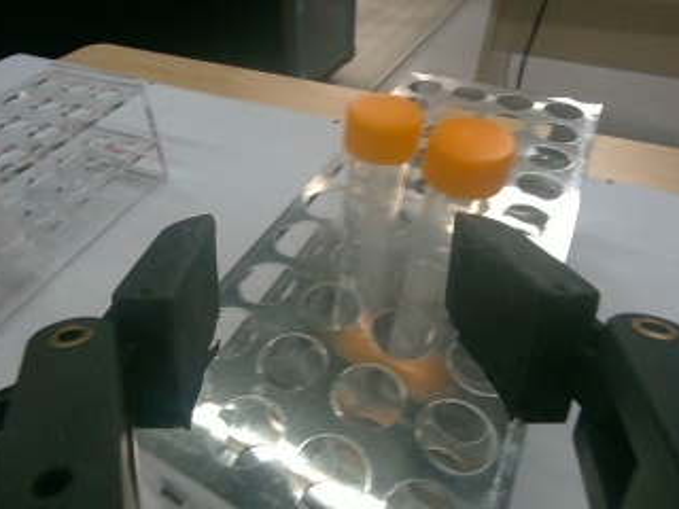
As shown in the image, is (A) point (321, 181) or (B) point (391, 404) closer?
(B) point (391, 404)

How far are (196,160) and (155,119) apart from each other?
8.1cm

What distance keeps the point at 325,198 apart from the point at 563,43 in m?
1.404

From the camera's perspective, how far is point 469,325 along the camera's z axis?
0.097m

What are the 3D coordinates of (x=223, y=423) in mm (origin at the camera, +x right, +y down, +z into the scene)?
(-30, 44, 118)

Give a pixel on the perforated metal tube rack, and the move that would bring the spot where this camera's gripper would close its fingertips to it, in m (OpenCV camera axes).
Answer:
[565, 158], offset (0.099, -0.049, 0.096)

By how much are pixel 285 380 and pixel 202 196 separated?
0.690 feet

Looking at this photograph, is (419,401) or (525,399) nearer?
(525,399)

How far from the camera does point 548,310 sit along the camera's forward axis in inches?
2.94

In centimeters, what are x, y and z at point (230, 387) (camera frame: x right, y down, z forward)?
(-3.0, 3.7, 12.5)

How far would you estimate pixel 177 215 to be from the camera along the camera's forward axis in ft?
0.963

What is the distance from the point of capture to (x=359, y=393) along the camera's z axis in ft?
0.411

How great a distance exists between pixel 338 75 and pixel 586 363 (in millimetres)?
2232

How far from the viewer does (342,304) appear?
0.484ft

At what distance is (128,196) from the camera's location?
30.2 centimetres

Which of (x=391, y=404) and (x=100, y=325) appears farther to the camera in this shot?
(x=391, y=404)

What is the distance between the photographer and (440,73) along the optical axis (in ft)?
7.130

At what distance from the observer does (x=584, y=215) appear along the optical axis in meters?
0.301
